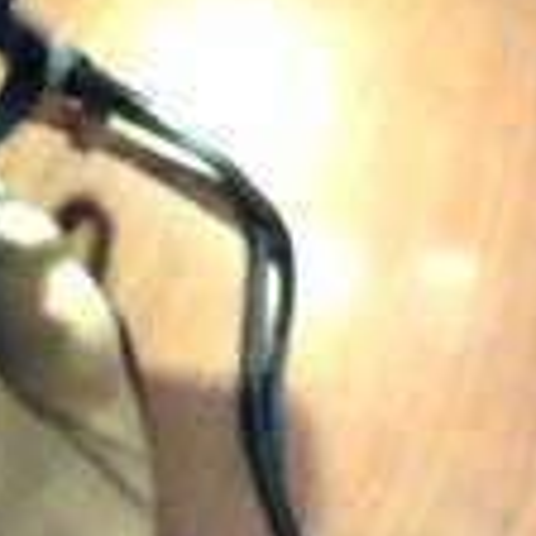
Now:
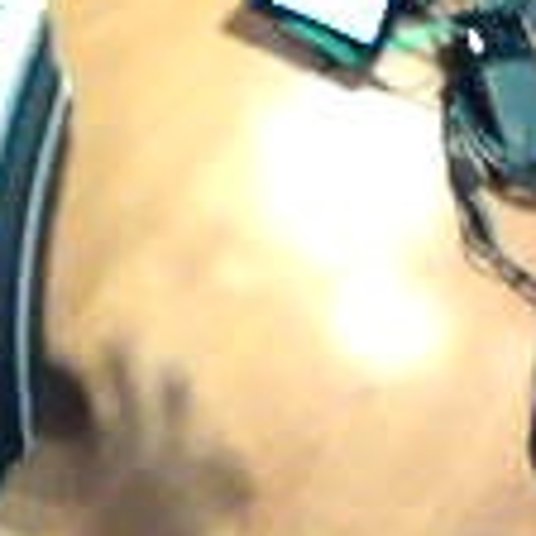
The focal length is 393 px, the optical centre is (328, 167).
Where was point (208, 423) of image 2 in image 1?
out of view
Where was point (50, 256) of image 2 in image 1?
out of view
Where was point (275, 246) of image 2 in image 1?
out of view
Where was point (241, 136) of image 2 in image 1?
out of view
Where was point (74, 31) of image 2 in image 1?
out of view
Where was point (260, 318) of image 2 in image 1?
out of view
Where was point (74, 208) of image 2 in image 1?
out of view
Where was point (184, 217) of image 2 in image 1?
out of view
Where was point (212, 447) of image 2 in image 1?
out of view
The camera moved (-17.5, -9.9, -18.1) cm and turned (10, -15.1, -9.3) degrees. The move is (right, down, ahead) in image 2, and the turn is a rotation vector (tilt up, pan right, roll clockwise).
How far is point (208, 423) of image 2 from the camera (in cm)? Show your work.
Match in image 1: out of view, so can't triangulate
Estimated depth ≈ 21.6 cm
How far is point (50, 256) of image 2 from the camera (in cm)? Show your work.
Match in image 1: out of view, so can't triangulate
Estimated depth ≈ 24.2 cm
